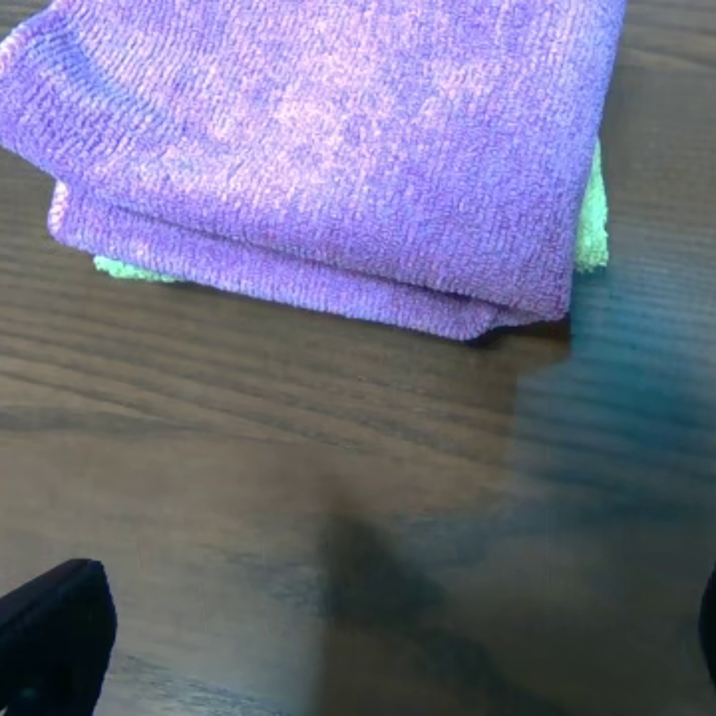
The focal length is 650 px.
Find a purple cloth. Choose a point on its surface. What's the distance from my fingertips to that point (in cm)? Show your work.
Where the fingertips would meet: at (386, 588), depth ≈ 9.5 cm
Purple cloth: at (317, 156), depth ≈ 15.0 cm
Ahead = object depth - fingertip depth = 15.0 - 9.5 = 5.5 cm
Right of the fingertips ≈ -1.7 cm
Down from the fingertips ≈ -8.1 cm
Distance = sqrt(ahead^2 + right^2 + down^2) = sqrt(5.5^2 + (-1.7)^2 + (-8.1)^2) = 9.9 cm
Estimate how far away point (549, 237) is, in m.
0.152
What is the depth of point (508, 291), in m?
0.157
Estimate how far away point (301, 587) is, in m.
0.175
